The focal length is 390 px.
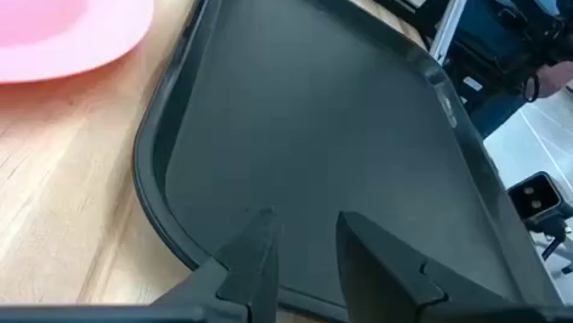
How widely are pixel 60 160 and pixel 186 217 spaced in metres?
0.06

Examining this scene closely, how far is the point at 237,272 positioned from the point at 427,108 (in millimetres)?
367

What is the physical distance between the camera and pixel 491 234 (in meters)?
0.33

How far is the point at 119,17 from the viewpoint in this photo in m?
0.22

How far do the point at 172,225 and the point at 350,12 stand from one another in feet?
1.07

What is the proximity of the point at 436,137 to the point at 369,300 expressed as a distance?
1.038 feet

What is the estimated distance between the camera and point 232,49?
268mm

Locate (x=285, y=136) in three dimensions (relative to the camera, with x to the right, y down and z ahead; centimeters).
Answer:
(-0.1, -1.6, 24.9)

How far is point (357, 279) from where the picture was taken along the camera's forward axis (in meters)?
0.09

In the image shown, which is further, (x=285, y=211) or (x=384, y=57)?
(x=384, y=57)

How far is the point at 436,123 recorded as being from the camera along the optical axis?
0.39m

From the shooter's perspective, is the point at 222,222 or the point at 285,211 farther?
the point at 285,211

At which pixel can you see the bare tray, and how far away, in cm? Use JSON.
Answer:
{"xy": [342, 141], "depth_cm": 28.0}

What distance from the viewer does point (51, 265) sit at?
0.450 ft

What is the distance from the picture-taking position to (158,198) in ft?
0.52

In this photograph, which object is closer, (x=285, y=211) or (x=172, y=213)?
(x=172, y=213)

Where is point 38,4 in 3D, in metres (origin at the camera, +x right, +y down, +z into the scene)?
(-0.128, -0.081, 0.194)

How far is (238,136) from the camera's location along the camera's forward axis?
225 millimetres
